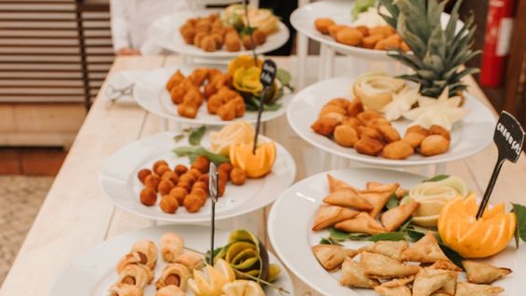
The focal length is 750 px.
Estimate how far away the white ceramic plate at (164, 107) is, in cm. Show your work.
Endpoints: (133, 85), (283, 114)
Actual size ≈ 37.5 cm
Apparent size = √((283 − 133)² + (114 − 85)²) = 153 px
Depth = focal length × actual size ÷ apparent size = 750 × 37.5 ÷ 153 = 183.8 cm
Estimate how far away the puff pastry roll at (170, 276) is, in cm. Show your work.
Endpoints: (159, 276), (190, 276)
Actual size ≈ 5.2 cm
Apparent size = 190 − 159 = 31 px
Depth = focal length × actual size ÷ apparent size = 750 × 5.2 ÷ 31 = 125.8 cm
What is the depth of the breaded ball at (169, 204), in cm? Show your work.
Endpoints: (159, 204), (179, 204)
Actual size ≈ 3.7 cm
Apparent size = 179 − 159 = 20 px
Depth = focal length × actual size ÷ apparent size = 750 × 3.7 ÷ 20 = 138.8 cm
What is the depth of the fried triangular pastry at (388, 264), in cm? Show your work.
Endpoints: (359, 254), (418, 270)
Actual size ≈ 8.9 cm
Apparent size = √((418 − 359)² + (270 − 254)²) = 61 px
Depth = focal length × actual size ÷ apparent size = 750 × 8.9 ÷ 61 = 109.4 cm
